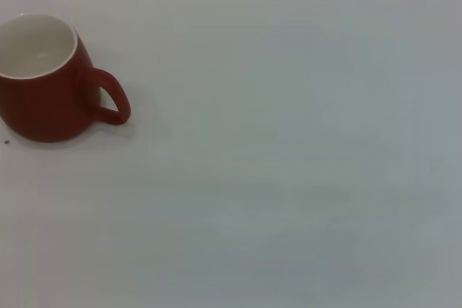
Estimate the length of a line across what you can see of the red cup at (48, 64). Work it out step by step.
Physical size ≈ 11.1 cm
Opposite edges: (33, 14), (71, 137)
Apparent size = sqrt((71 - 33)^2 + (137 - 14)^2) = 129 px
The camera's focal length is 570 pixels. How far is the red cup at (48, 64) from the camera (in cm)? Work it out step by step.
Distance = focal length * physical size / apparent size = 570 * 11.1 / 129 = 49.0 cm
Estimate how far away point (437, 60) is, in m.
0.636
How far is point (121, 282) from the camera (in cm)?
48.3
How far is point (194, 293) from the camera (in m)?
0.482
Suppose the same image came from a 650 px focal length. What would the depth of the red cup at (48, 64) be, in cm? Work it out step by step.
Distance = focal length * physical size / apparent size = 650 * 11.1 / 129 = 55.9 cm
